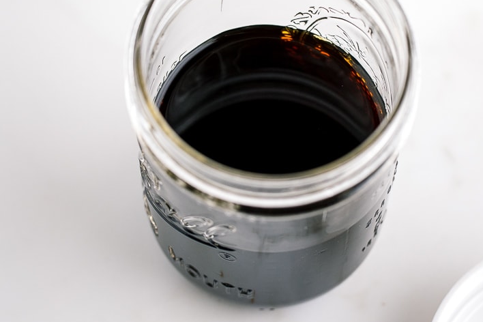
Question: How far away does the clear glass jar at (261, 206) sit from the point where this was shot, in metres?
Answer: Roughly 0.427 m

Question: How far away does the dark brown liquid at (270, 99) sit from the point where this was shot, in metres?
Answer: Roughly 0.479 m

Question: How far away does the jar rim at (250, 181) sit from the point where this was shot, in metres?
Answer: Roughly 0.414 m

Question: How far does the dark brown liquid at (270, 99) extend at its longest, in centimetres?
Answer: Roughly 7.3 cm

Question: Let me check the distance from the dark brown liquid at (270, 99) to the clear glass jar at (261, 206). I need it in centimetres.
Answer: Roughly 6.0 cm

